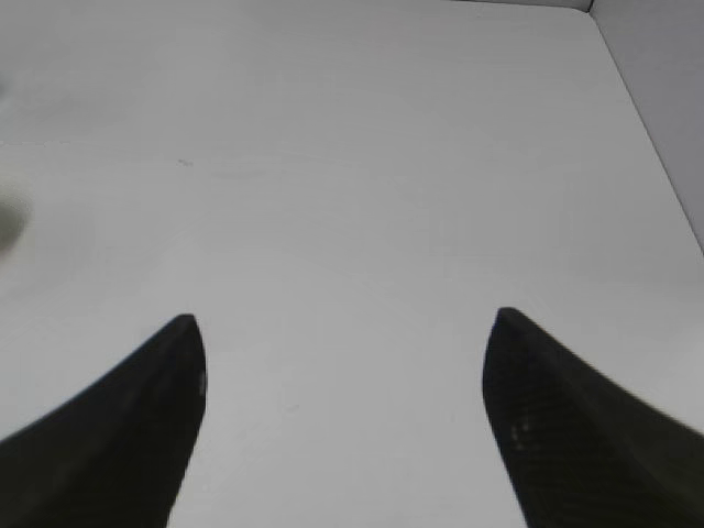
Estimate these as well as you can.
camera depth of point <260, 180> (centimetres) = 43.0
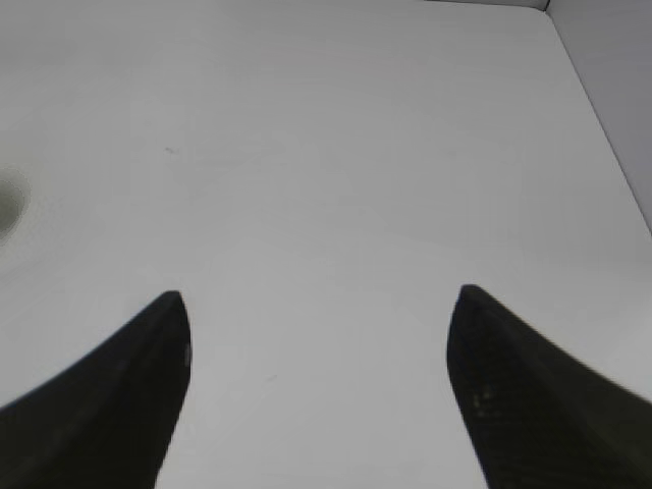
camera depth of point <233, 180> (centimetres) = 41.9
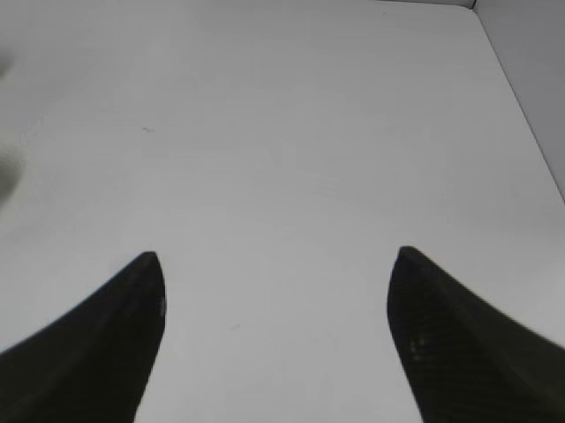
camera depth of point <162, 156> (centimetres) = 41.6
